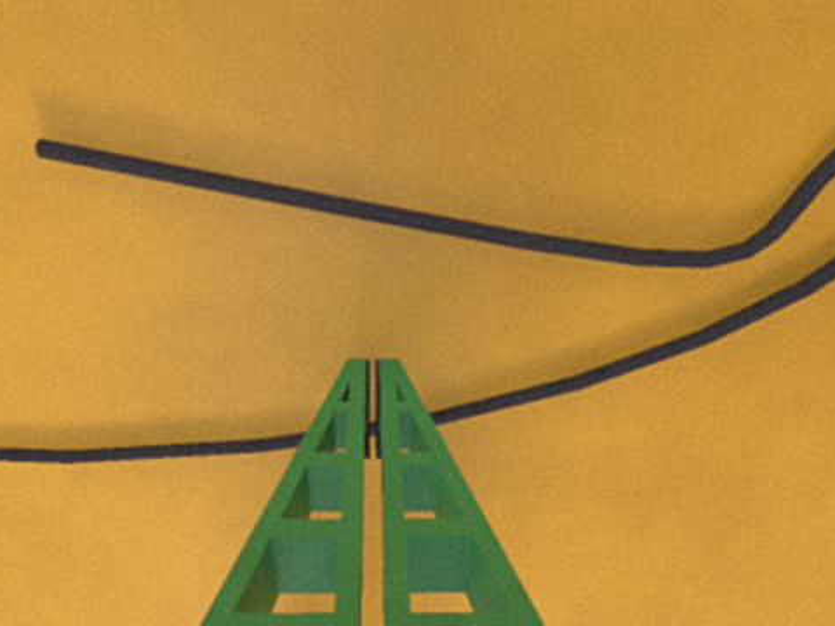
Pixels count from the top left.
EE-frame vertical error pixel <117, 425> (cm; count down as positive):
2.2
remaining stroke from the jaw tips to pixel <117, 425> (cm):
0.6
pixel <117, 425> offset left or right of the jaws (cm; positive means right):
-7.2
